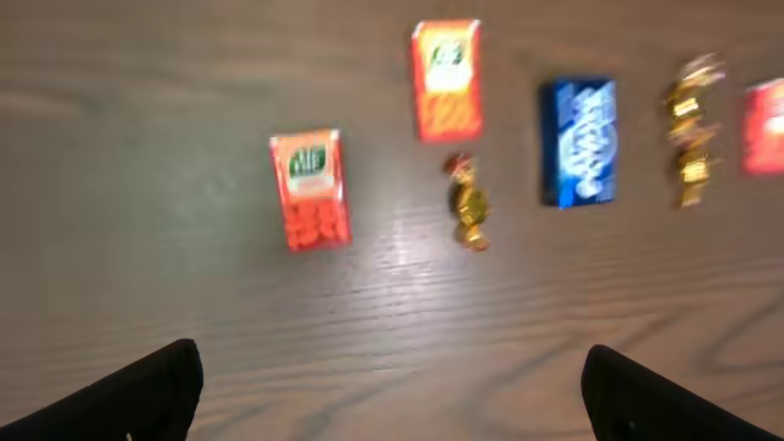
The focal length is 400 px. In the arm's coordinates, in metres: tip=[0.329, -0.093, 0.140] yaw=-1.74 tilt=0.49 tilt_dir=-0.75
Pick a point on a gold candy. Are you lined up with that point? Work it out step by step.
Gold candy: pixel (469, 207)
Going straight down, the gripper lands at: (330, 264)
Offset right in the picture: about 0.085 m
Offset up in the picture: about 0.035 m
Picture right, in the arm's axes = (cos(yaw), sin(yaw)) = (cos(-1.74), sin(-1.74)) = (-0.168, -0.986)
Picture up, in the arm's axes = (-sin(yaw), cos(yaw)) = (0.986, -0.168)
Move = offset right * picture right + offset up * picture up = 0.085 * (-0.168, -0.986) + 0.035 * (0.986, -0.168) = (0.020, -0.090) m
Goal = tip + move = (0.329, -0.093) + (0.020, -0.090) = (0.349, -0.183) m
Length of the move = sqrt(0.020^2 + (-0.090)^2) = 0.092 m
Lined up (within 0.02 m)? 0.092 >= 0.02, so no
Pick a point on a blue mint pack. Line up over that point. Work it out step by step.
Blue mint pack: pixel (578, 98)
Going straight down, the gripper lands at: (330, 264)
Offset right in the picture: about 0.148 m
Offset up in the picture: about 0.102 m
Picture right, in the arm's axes = (cos(yaw), sin(yaw)) = (cos(-1.74), sin(-1.74)) = (-0.168, -0.986)
Picture up, in the arm's axes = (-sin(yaw), cos(yaw)) = (0.986, -0.168)
Move = offset right * picture right + offset up * picture up = 0.148 * (-0.168, -0.986) + 0.102 * (0.986, -0.168) = (0.076, -0.163) m
Goal = tip + move = (0.329, -0.093) + (0.076, -0.163) = (0.405, -0.256) m
Length of the move = sqrt(0.076^2 + (-0.163)^2) = 0.180 m
Lined up to begin with (within 0.02 m)? 0.180 >= 0.02, so no
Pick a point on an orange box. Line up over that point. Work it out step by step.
Orange box: pixel (445, 38)
Going straight down, the gripper lands at: (330, 264)
Offset right in the picture: about 0.066 m
Offset up in the picture: about 0.136 m
Picture right, in the arm's axes = (cos(yaw), sin(yaw)) = (cos(-1.74), sin(-1.74)) = (-0.168, -0.986)
Picture up, in the arm's axes = (-sin(yaw), cos(yaw)) = (0.986, -0.168)
Move = offset right * picture right + offset up * picture up = 0.066 * (-0.168, -0.986) + 0.136 * (0.986, -0.168) = (0.123, -0.088) m
Goal = tip + move = (0.329, -0.093) + (0.123, -0.088) = (0.452, -0.181) m
Length of the move = sqrt(0.123^2 + (-0.088)^2) = 0.151 m
Lined up to begin with (within 0.02 m)? 0.151 >= 0.02, so no
